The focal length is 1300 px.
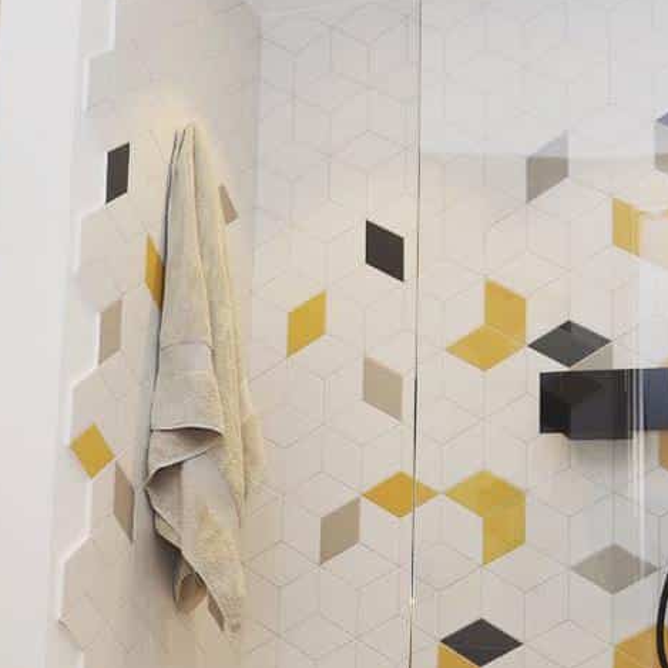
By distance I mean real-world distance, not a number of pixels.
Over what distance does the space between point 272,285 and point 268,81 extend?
555 millimetres

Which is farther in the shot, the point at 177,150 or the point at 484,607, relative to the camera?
the point at 177,150

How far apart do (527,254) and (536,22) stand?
1.38 ft

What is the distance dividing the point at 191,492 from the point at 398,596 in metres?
0.60

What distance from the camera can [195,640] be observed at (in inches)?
123

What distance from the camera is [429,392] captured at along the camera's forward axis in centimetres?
237

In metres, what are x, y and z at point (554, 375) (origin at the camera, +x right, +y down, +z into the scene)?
(0.38, 0.07, 2.22)

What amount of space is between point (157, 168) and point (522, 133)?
107cm

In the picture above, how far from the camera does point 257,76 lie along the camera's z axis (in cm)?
357

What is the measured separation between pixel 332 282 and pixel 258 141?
0.46 meters

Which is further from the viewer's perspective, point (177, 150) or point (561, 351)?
point (177, 150)

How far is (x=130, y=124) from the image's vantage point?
9.88 ft

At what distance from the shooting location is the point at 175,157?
124 inches

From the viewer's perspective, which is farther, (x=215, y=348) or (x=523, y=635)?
(x=215, y=348)

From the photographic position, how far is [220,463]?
295 centimetres

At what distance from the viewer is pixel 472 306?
2332 millimetres

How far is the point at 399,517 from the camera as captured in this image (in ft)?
10.5

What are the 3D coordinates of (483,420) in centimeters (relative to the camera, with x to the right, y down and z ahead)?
(26, 15, 227)

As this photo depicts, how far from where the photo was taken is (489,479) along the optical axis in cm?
224

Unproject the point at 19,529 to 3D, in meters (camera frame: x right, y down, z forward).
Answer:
(-0.63, 0.40, 2.72)

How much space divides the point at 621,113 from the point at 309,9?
4.89 ft
